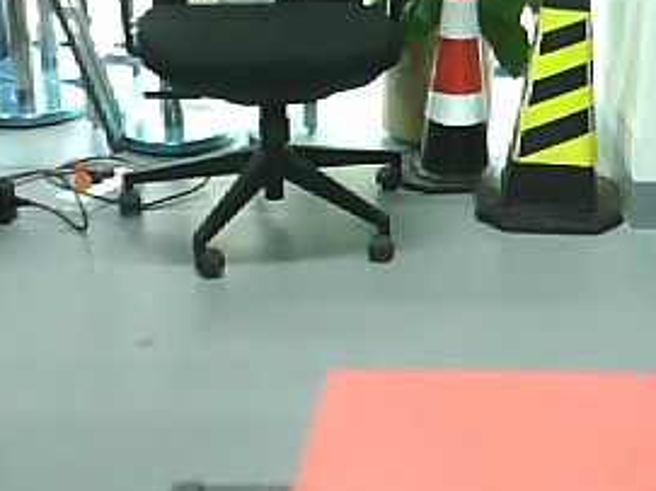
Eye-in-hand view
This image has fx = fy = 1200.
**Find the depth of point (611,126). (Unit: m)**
2.823 meters.

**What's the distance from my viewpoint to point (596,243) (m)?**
About 2.546 meters from the camera.

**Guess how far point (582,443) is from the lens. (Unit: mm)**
Its depth is about 94 millimeters.

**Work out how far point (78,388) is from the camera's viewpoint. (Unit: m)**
That's 2.084 meters.

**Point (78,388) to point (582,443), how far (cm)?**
They're about 204.9 centimeters apart.

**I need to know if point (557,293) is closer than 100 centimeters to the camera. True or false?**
False.

